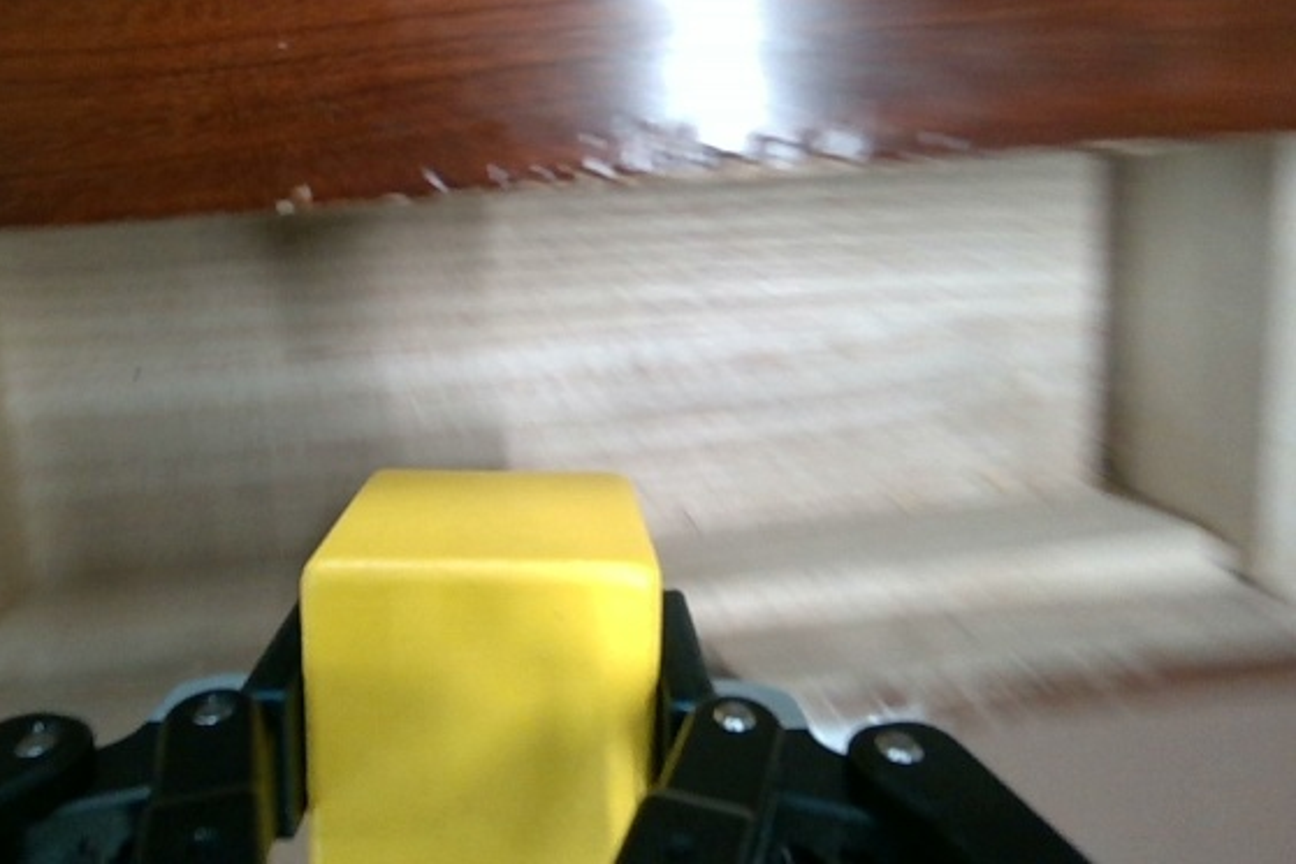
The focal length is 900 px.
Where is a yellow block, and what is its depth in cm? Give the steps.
Location: (485, 608)
Endpoints: (304, 667), (657, 667)
Size in pixels = 657 - 304 = 353 px
Physical size: about 4.9 cm
Depth = focal length * physical size / size in pixels = 900 * 4.9 / 353 = 12.5 cm
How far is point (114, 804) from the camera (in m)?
0.103
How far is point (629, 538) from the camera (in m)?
0.136
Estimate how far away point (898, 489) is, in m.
0.258
